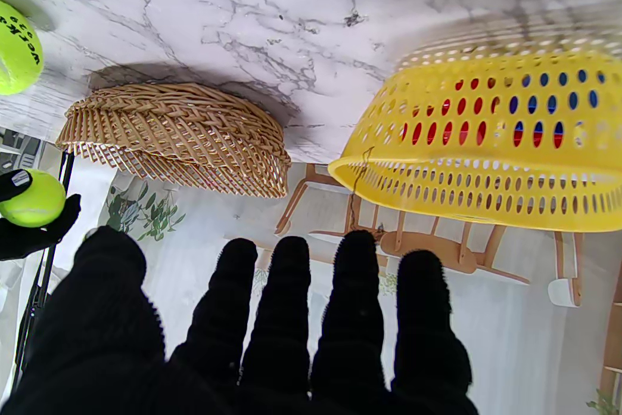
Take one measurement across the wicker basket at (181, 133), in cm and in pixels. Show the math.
Physical size: about 24.4 cm
Opposite edges: (67, 111), (286, 153)
Size in the image = sqrt((286 - 67)^2 + (153 - 111)^2) = 223 px
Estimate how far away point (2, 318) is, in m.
1.520
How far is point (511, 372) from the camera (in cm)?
57.0
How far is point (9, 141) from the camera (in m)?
1.581
